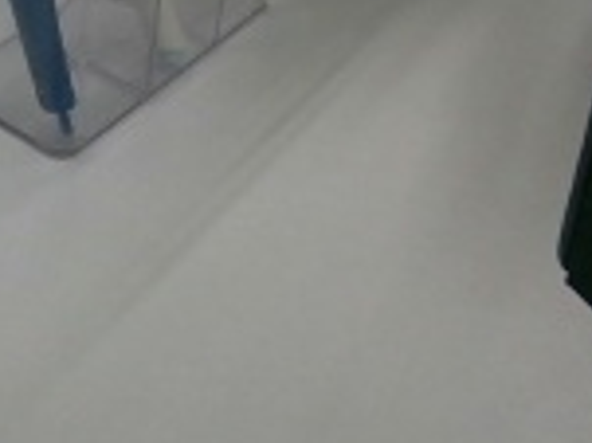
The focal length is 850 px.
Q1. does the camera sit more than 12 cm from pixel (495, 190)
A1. Yes.

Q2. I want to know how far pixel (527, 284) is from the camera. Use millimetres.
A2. 261 mm.

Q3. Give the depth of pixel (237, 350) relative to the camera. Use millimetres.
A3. 222 mm.

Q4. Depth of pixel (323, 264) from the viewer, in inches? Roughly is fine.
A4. 10 in.

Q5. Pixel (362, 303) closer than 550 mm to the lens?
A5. Yes.

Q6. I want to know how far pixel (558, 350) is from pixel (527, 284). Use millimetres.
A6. 22 mm.

